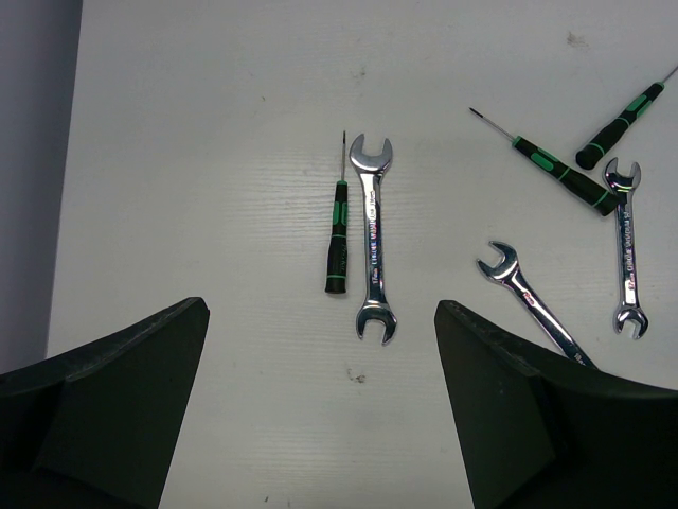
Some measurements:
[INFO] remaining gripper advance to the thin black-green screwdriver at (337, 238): 0.153m.
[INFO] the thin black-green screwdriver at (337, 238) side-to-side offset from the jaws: 0.007m to the right.
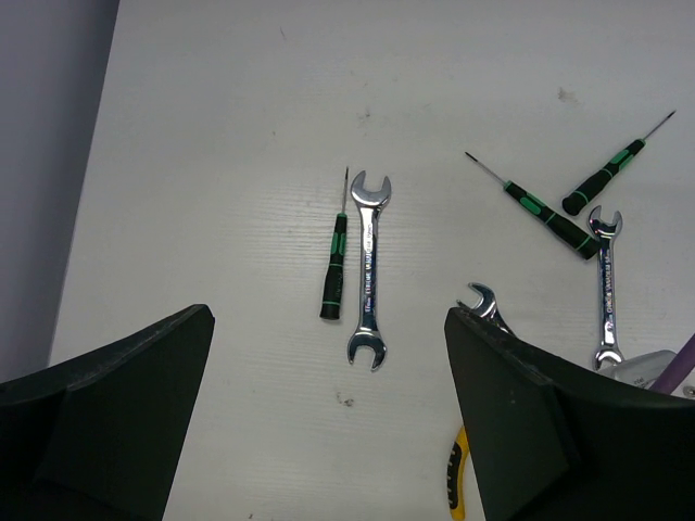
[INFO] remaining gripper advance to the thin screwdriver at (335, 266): 0.161m.
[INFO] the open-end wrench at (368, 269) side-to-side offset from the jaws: 0.028m to the right.
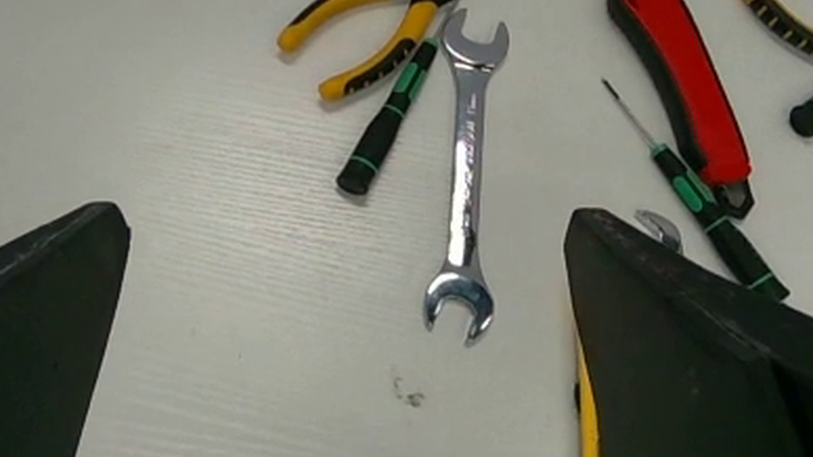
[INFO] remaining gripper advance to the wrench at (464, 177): 0.170m.
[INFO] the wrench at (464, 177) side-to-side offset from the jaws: 0.051m to the right.
